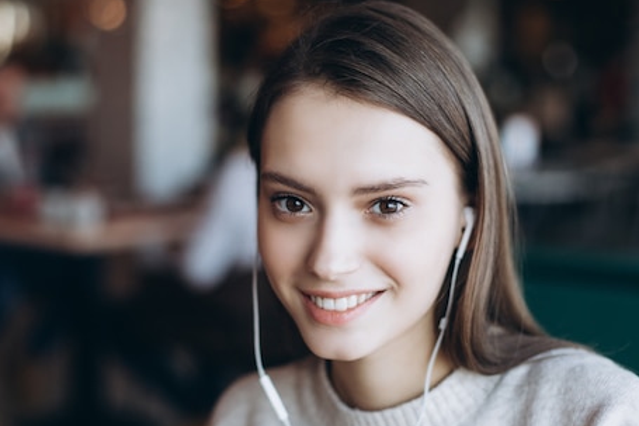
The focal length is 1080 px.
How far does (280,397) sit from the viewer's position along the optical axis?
144 cm

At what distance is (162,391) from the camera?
4.43m

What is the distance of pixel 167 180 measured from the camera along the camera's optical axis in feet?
23.7

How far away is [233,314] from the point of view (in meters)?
3.84

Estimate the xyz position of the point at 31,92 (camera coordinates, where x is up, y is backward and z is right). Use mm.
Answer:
(1086, -9655, -2589)

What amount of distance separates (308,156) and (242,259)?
112 inches

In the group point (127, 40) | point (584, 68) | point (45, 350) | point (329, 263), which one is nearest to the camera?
point (329, 263)

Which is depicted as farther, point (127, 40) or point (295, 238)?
point (127, 40)

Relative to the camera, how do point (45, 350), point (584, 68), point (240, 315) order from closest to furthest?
point (240, 315)
point (45, 350)
point (584, 68)

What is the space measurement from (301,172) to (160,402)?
3.76 metres

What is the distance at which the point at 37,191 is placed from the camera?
184 inches

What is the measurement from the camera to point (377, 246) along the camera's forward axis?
1.18m

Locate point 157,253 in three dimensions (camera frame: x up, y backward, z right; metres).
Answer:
(-0.20, -5.17, -0.77)

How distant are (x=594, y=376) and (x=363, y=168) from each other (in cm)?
35

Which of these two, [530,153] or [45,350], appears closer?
[45,350]

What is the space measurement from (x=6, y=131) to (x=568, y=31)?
14.9 meters

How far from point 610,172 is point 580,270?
5891 millimetres

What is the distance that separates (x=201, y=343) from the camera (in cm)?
394

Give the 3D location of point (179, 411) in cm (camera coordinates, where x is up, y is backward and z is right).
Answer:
(-84, -457, -60)

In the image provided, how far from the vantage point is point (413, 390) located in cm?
132

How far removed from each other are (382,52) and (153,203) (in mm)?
3821

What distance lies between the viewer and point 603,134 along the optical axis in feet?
38.0

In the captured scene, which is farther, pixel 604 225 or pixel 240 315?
pixel 604 225
